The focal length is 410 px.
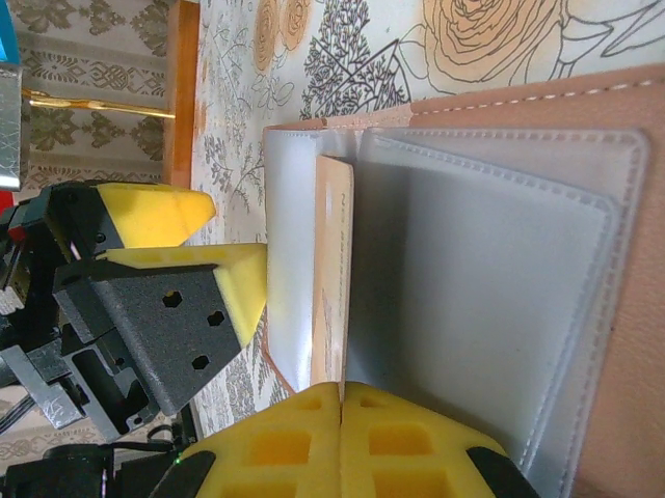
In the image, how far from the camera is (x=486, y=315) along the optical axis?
7.4 cm

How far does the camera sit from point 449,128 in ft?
0.273

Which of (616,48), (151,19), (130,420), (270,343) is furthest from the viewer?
(151,19)

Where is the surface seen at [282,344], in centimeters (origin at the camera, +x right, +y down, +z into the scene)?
(-2.2, 4.0, 16.7)

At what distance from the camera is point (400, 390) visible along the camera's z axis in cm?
9.8

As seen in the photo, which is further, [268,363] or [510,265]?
[268,363]

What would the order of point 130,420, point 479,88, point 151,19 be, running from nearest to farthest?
point 479,88, point 130,420, point 151,19

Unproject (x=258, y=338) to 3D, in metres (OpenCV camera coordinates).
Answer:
(-0.040, 0.047, 0.210)

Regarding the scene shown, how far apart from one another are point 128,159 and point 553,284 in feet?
2.038

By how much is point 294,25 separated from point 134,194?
0.131 m

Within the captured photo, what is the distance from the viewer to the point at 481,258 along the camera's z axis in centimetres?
7.5

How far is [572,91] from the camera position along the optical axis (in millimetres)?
61

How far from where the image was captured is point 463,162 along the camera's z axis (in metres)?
0.079

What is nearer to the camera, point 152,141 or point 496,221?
point 496,221

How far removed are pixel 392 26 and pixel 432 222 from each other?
54 millimetres

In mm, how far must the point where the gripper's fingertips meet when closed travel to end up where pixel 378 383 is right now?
17

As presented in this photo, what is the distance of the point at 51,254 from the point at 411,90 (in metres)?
0.168

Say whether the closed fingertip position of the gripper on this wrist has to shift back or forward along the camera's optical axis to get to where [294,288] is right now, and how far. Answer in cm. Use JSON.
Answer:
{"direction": "forward", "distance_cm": 5.6}

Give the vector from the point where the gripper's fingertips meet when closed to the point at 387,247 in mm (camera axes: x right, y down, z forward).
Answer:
(12, -36, 10)

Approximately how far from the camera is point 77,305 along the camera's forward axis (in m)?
0.126

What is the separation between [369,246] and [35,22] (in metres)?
0.592

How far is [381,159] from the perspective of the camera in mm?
104

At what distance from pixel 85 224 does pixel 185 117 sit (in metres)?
0.212

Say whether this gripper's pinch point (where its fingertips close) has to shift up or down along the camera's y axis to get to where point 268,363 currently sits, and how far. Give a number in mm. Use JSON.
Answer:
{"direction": "down", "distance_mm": 19}

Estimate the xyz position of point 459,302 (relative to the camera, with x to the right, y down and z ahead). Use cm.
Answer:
(2.5, 1.1, 8.1)

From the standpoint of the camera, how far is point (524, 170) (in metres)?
0.067

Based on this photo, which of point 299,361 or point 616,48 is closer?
point 616,48
